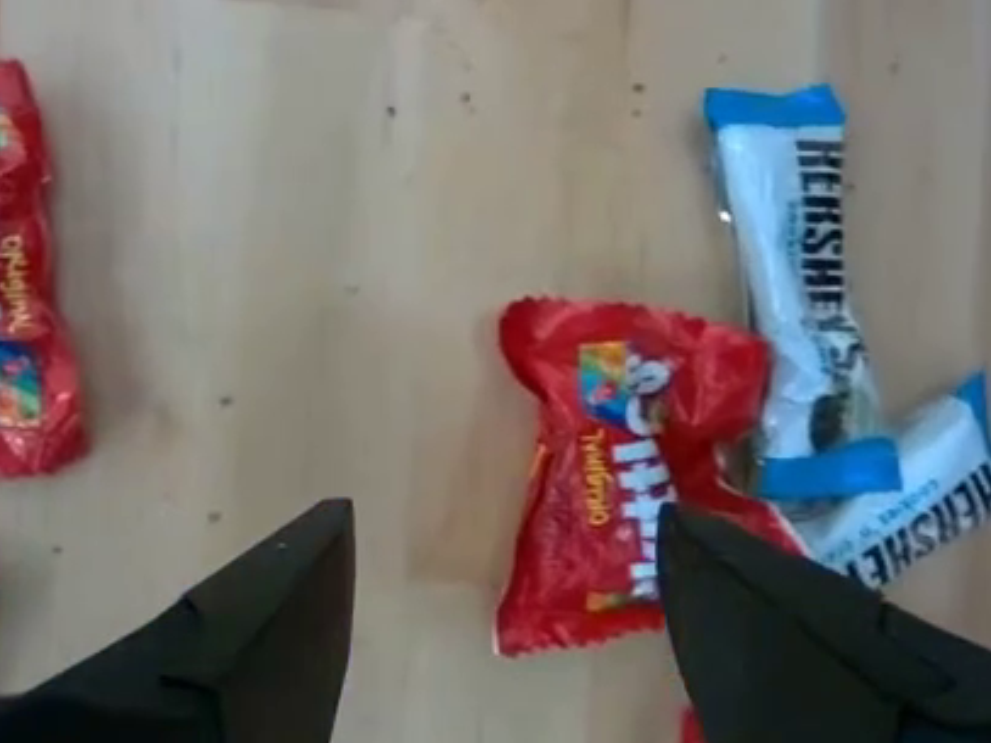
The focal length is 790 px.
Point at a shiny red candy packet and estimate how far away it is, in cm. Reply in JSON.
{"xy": [644, 376], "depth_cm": 15.6}
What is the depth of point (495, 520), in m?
0.176
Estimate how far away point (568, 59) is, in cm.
17.3
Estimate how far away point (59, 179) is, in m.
0.161
